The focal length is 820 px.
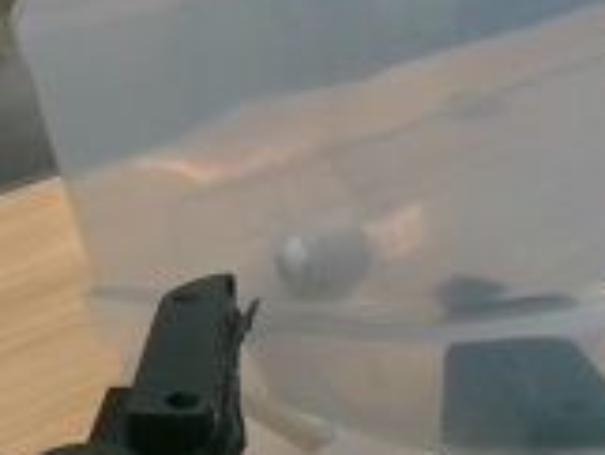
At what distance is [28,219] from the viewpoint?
17.75 inches

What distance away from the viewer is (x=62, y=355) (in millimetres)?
360

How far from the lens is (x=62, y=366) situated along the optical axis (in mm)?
354

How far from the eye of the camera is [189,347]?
0.09 metres

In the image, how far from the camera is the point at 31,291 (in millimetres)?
398

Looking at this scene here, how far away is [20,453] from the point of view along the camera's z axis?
0.31 m

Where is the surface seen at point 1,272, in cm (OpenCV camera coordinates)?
(-15.5, 2.3, 41.1)

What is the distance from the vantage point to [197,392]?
0.08 metres

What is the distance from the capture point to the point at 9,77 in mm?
2046

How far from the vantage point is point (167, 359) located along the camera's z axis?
8.6cm
